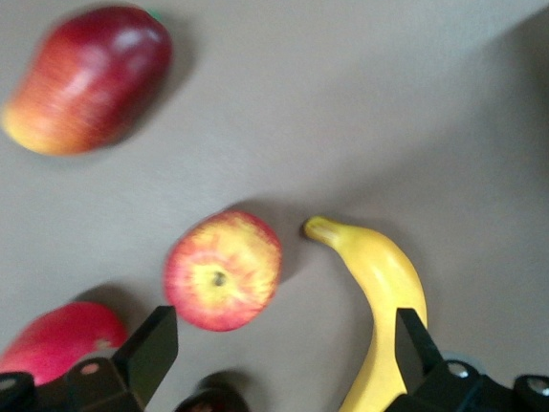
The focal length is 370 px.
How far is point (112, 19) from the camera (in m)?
0.216
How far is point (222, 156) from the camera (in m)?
0.271
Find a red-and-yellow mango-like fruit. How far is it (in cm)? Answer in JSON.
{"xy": [89, 76], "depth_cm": 21.6}
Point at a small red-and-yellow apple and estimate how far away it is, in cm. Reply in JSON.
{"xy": [222, 271], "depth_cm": 21.7}
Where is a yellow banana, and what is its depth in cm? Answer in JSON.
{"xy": [385, 290], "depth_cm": 24.5}
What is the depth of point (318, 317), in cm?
28.5
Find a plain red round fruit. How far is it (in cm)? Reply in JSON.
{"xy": [48, 345], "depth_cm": 22.8}
